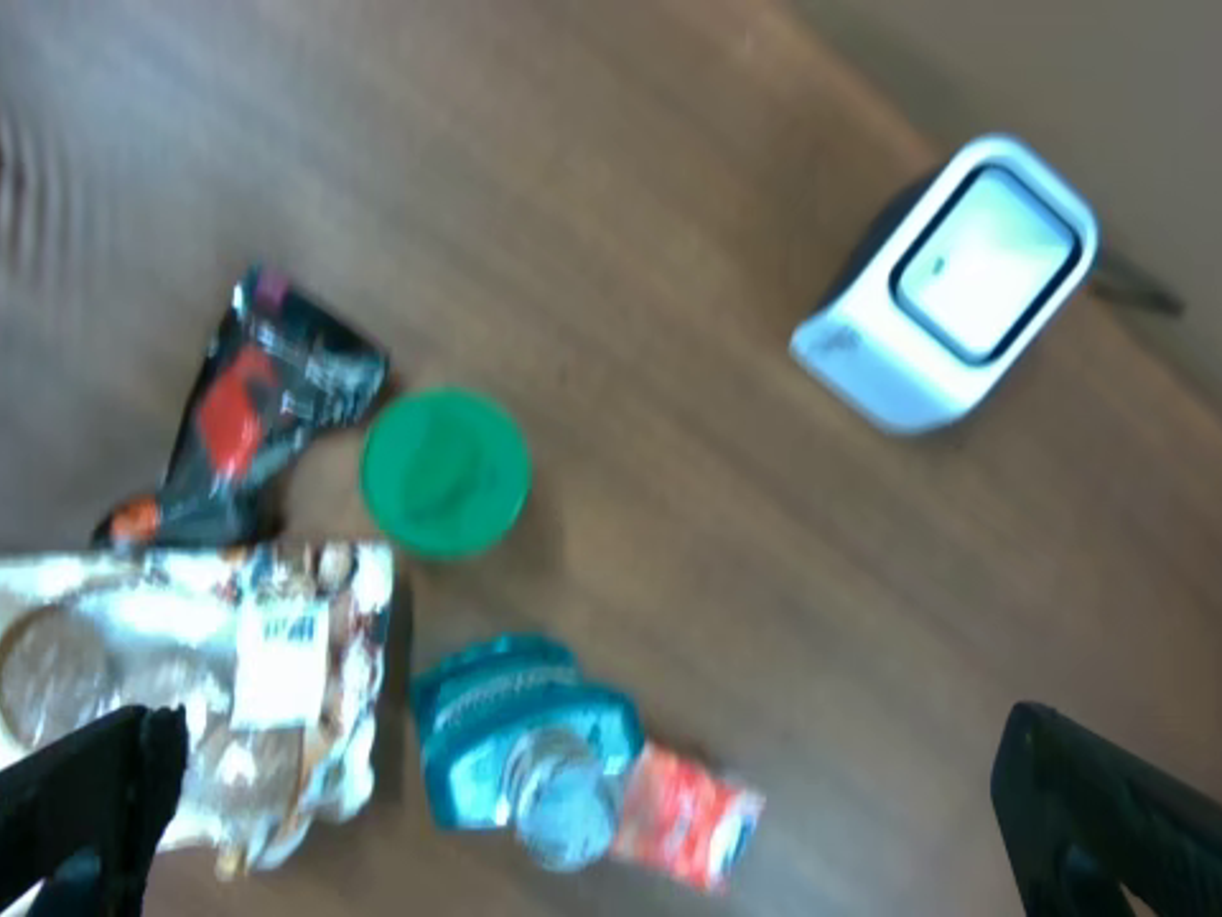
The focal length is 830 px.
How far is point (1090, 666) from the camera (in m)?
0.491
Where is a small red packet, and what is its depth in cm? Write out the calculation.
Location: (693, 813)
Edges: (664, 872), (705, 770)
Span in pixels = √((705 − 664)² + (872 − 770)²) = 110 px
True span ≈ 4.9 cm
Depth = focal length × true span / span in pixels = 830 × 4.9 / 110 = 37.0 cm
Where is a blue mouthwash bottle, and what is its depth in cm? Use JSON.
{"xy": [528, 729], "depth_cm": 26.7}
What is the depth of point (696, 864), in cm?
38.5
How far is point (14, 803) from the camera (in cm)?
7.2
